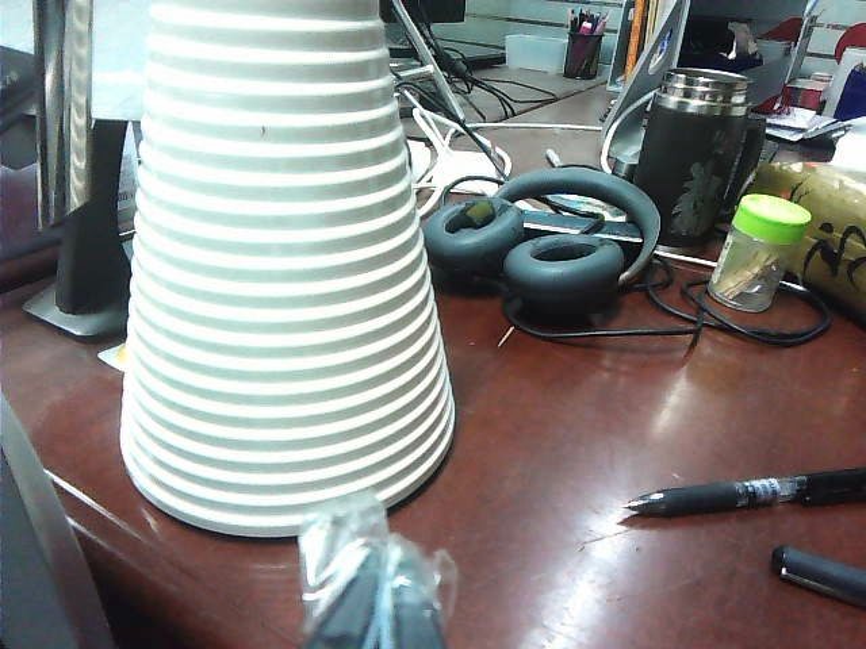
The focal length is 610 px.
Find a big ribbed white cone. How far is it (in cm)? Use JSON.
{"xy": [278, 271], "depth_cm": 23.3}
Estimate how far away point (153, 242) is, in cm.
24.1
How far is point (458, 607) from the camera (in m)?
0.25
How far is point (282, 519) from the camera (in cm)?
26.5
